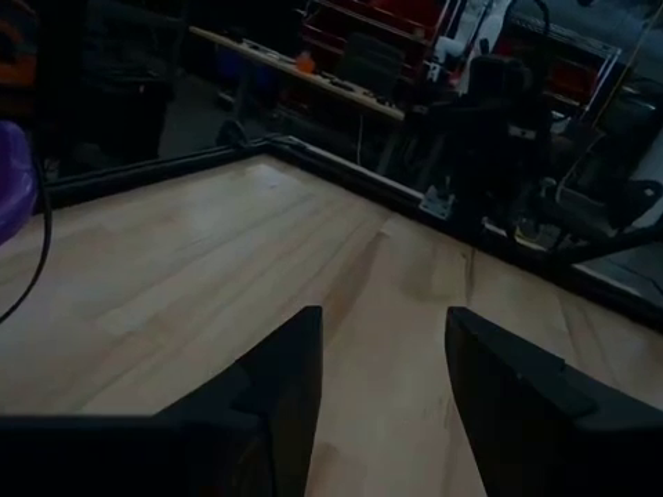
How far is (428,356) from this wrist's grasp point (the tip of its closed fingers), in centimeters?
31.8

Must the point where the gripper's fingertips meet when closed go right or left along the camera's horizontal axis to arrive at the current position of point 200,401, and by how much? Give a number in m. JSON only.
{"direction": "left", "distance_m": 0.032}

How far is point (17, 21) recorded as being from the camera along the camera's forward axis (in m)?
2.36

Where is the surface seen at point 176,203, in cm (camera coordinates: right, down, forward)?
(-17.3, -5.0, 50.6)

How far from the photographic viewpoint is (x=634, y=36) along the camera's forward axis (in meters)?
4.21

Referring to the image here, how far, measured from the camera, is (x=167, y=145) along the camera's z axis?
3.01 meters

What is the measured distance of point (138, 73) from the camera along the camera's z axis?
233.8cm

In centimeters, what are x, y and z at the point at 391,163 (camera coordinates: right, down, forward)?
(43.1, -60.7, 319.4)

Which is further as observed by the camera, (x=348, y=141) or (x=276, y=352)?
(x=348, y=141)

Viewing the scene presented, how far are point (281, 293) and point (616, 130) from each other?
16.489ft

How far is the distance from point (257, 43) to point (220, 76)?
2.009ft

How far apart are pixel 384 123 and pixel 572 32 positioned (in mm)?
2727

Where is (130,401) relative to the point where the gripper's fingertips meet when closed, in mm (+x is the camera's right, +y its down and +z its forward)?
(-132, 70, 156)

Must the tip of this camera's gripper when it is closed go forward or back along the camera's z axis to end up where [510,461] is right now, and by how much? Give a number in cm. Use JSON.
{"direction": "back", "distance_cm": 3.6}

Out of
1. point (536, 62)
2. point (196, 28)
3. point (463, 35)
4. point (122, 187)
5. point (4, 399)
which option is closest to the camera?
point (4, 399)

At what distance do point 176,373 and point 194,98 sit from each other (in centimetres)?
418.8

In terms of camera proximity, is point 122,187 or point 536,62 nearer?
point 122,187

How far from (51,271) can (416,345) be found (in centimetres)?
30.9

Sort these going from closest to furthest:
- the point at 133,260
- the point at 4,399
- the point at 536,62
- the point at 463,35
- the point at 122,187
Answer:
the point at 4,399, the point at 133,260, the point at 122,187, the point at 536,62, the point at 463,35

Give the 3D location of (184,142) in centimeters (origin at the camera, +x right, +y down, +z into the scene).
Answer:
(-102.0, -73.4, 314.8)

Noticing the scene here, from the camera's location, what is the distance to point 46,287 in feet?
1.06

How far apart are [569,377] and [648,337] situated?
2.360 ft

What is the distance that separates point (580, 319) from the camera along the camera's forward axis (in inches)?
23.97

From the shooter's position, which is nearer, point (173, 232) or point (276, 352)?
point (276, 352)

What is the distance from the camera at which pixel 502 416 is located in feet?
0.25

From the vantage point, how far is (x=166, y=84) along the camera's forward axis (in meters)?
2.42

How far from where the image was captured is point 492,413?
0.08 meters
